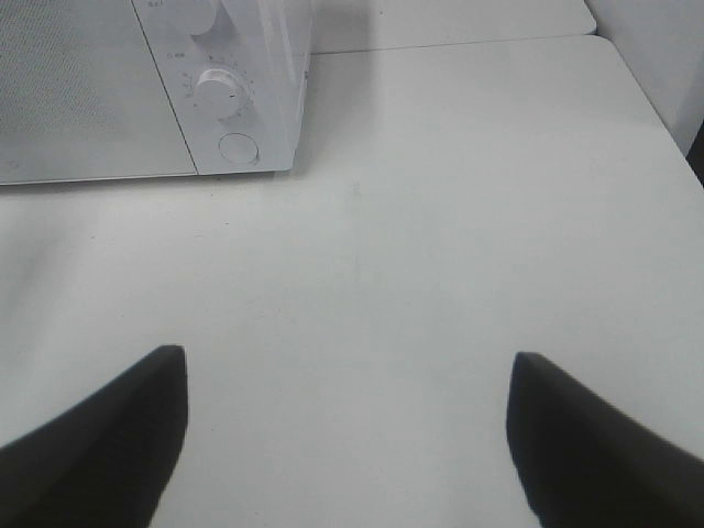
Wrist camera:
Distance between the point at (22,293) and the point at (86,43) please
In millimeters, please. 210
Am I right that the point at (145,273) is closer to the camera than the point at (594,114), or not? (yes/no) Yes
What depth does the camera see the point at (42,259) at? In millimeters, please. 485
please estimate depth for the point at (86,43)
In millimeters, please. 422
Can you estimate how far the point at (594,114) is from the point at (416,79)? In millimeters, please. 192
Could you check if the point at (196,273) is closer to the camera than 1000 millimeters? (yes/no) Yes
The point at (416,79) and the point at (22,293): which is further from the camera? point at (416,79)
